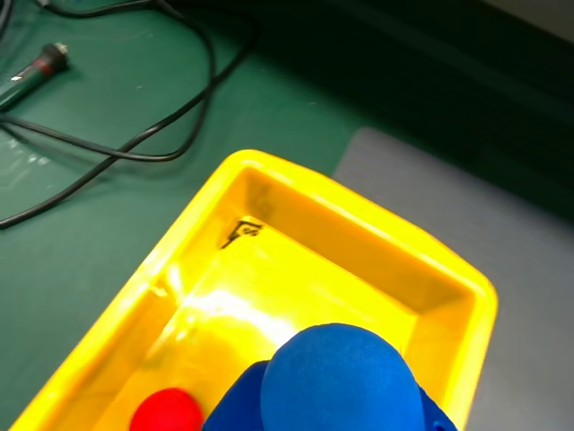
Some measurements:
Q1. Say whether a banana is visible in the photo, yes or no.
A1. No, there's no banana.

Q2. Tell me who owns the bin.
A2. I can't tell from the photo who owns the bin.

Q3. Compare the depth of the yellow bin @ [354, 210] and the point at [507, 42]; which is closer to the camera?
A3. the yellow bin @ [354, 210]

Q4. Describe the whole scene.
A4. A yellow plastic bin with a red rounded object inside sits on a green surface, next to a flat grey area. A black cable and a dark pen-like tool lie at the upper left. A smooth, rounded blue shape, possibly part of the gripper, covers the bottom edge of the view.

